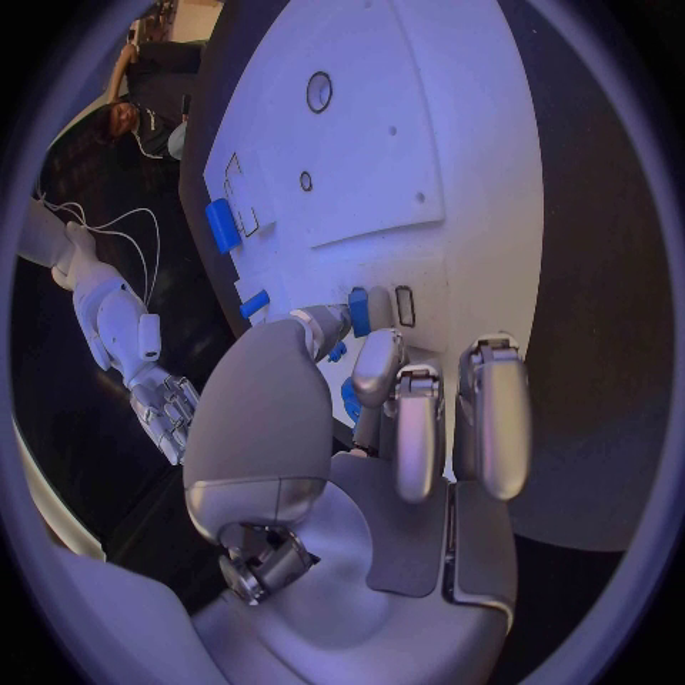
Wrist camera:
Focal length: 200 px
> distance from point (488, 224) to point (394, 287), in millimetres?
The distance is about 65 millimetres.
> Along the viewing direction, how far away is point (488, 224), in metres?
About 0.075 metres.
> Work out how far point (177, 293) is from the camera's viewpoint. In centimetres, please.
Somewhere near 75.5 centimetres.
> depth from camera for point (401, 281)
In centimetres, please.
11.7 centimetres from the camera.
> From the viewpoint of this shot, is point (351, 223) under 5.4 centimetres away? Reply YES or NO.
NO
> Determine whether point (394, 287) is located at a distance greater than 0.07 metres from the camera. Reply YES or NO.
YES
